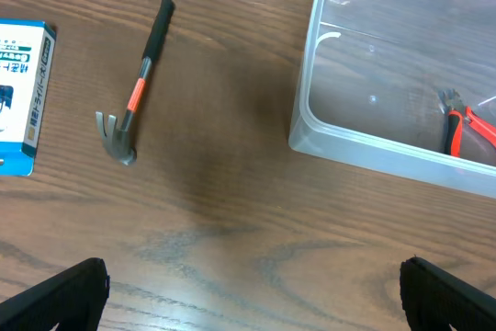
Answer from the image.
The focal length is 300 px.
<question>Alignment check: must the container at pixel (x=396, y=50) move left or right in the picture to be in line with the fixed gripper?</question>
<answer>left</answer>
<question>Going by the photo, to move the container at pixel (x=396, y=50) to where the blue-and-white box at pixel (x=6, y=45) is, would you go right or left?</question>
<answer>left</answer>
<question>What's the vertical direction in the image for the gripper to retreat from the blue-and-white box at pixel (x=6, y=45)?</question>
<answer>down</answer>
